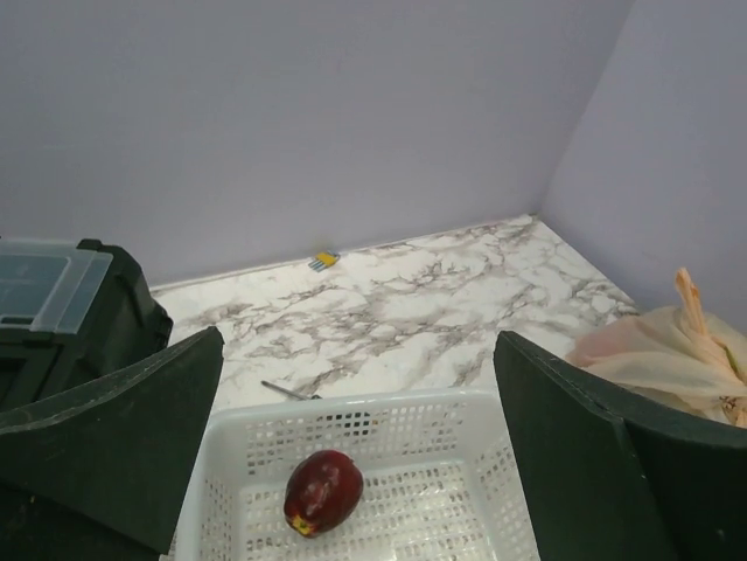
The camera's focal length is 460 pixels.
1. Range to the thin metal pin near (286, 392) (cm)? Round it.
That's 61 cm.
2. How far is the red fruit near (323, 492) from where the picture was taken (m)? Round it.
The red fruit near (323, 492) sits about 0.44 m away.
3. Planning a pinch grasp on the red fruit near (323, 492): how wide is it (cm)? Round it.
Looks like 9 cm.
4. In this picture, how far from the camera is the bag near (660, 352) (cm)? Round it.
The camera is 59 cm from the bag near (660, 352).
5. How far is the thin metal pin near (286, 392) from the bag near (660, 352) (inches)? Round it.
approx 19 in
